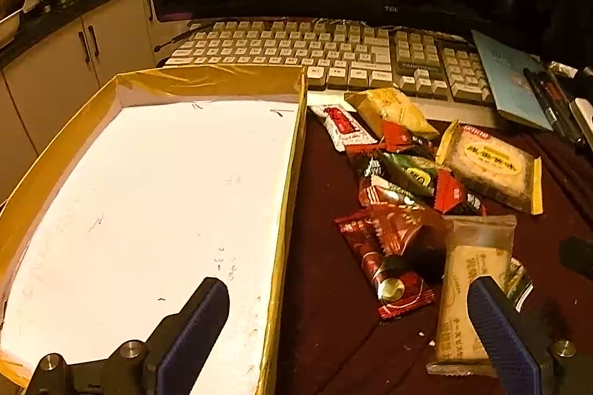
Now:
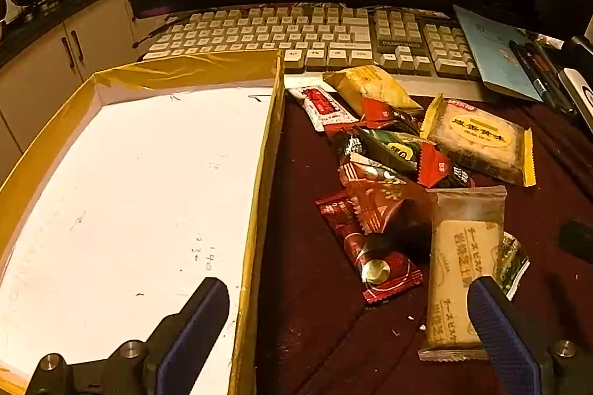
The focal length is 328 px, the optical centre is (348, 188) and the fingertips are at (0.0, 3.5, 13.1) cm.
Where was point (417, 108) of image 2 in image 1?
[433, 132]
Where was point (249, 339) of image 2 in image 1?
[274, 348]
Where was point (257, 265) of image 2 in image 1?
[282, 278]
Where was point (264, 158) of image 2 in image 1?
[290, 175]
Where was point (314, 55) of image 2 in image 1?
[336, 73]
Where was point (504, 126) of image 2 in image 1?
[515, 154]
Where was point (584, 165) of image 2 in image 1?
[589, 194]
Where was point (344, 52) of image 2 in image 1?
[364, 73]
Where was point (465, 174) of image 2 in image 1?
[477, 200]
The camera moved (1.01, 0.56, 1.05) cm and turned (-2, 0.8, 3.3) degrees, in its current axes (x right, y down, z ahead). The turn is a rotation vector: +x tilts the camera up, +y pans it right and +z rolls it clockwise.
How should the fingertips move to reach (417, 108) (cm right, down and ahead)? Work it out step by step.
In image 1: (433, 132)
Lens distortion: small
Corrected for the turn = (433, 132) rotated by (2, -0.8, -3.3) degrees = (425, 116)
Parallax in x = 425 - 417 = 8 px, too small to triangulate
Depth ≈ 27.9 cm
Right of the camera ≈ 6.1 cm
Down from the camera ≈ -7.1 cm
From the fingertips = (right, down, depth) - fingertips = (6.1, -7.1, 27.9) - (0.0, 3.5, 13.1) = (6.1, -10.6, 14.8) cm
Would the fingertips close on that exact spot? no
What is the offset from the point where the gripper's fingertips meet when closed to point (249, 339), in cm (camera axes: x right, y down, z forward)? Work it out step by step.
In image 1: (274, 348)
Lens distortion: too large to triangulate
Depth ≈ 11.8 cm
Right of the camera ≈ -4.0 cm
Down from the camera ≈ 6.1 cm
From the fingertips = (right, down, depth) - fingertips = (-4.0, 6.1, 11.8) - (0.0, 3.5, 13.1) = (-4.0, 2.6, -1.3) cm
Would the fingertips close on that exact spot? no
